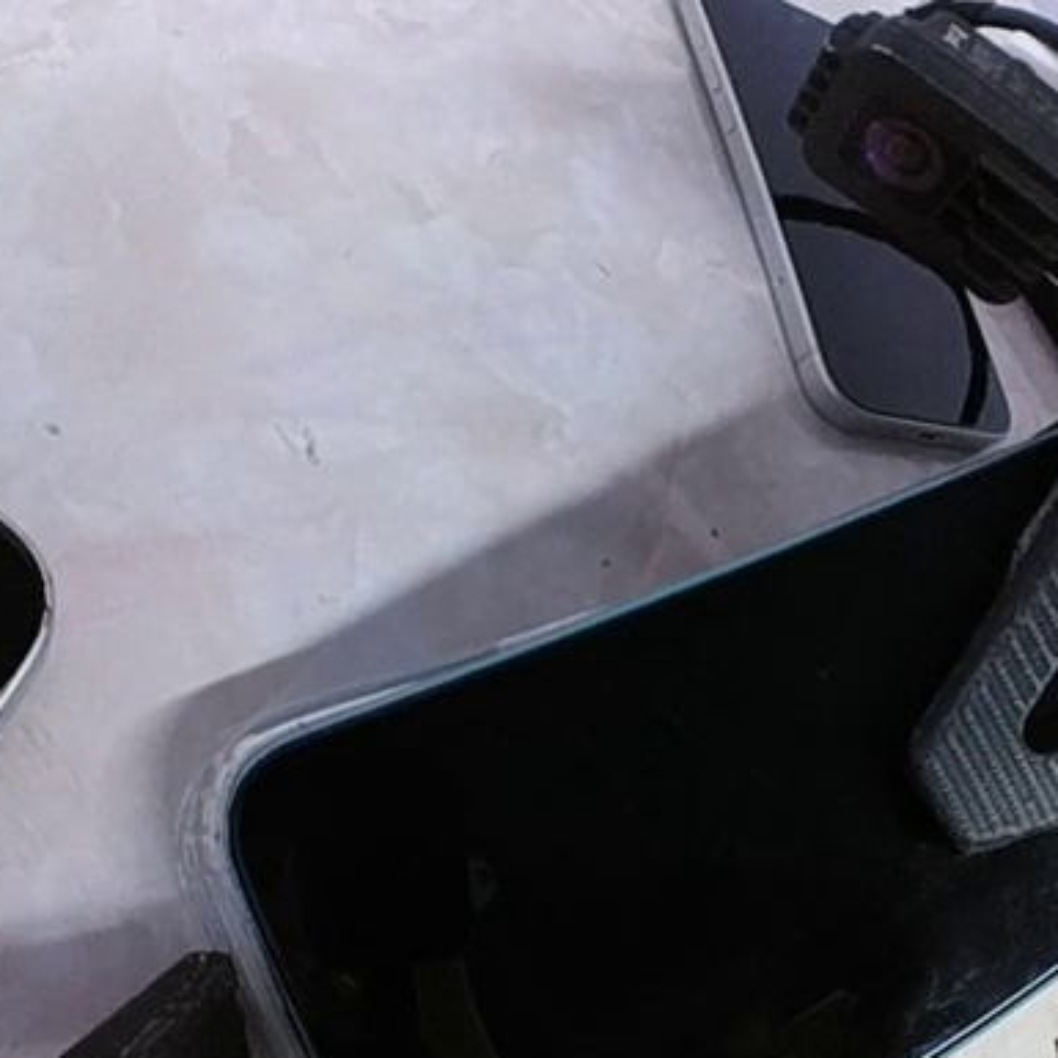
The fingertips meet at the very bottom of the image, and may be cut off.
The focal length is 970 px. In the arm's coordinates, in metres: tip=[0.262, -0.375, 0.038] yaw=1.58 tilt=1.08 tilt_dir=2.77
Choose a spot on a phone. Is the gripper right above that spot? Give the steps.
Phone: at (669, 886)
Where the gripper would land: (625, 1010)
Gap right in the image ≈ 0.004 m
Gap up in the image ≈ 0.014 m
Image right, in the arm's axes = (cos(yaw), sin(yaw)) = (cos(1.58), sin(1.58)) = (-0.009, 1.000)
Image up, in the arm's axes = (-sin(yaw), cos(yaw)) = (-1.000, -0.009)
Move = gap right * image right + gap up * image up = 0.004 * (-0.009, 1.000) + 0.014 * (-1.000, -0.009) = (-0.014, 0.004) m
New position = tip + move = (0.262, -0.375) + (-0.014, 0.004) = (0.248, -0.371) m
Distance to move = sqrt((-0.014)^2 + 0.004^2) = 0.015 m
Lined up (within 0.02 m)? 0.015 < 0.02, so yes
